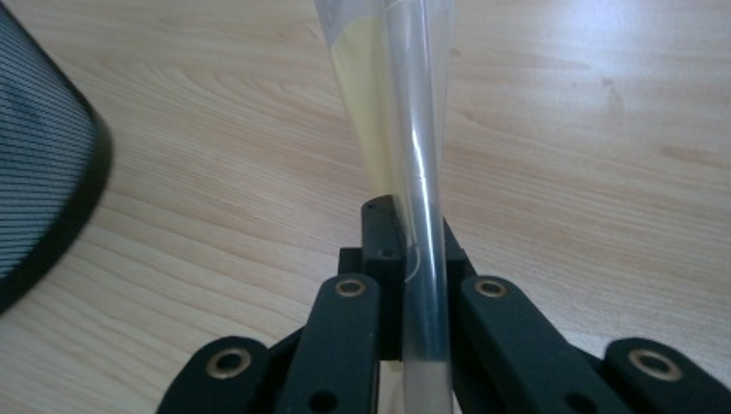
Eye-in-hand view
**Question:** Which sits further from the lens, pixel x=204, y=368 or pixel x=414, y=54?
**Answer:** Pixel x=414, y=54.

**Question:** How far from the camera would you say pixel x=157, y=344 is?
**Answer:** Around 6.2 inches.

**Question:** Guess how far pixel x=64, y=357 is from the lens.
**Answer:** Around 6.4 inches.

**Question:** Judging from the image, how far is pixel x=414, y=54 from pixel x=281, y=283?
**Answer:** Around 4.4 inches.

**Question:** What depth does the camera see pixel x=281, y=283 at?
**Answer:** Around 6.5 inches.

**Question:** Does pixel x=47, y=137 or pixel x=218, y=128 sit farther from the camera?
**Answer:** Pixel x=218, y=128.

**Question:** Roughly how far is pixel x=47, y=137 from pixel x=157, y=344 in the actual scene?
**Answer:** Around 4.7 inches.

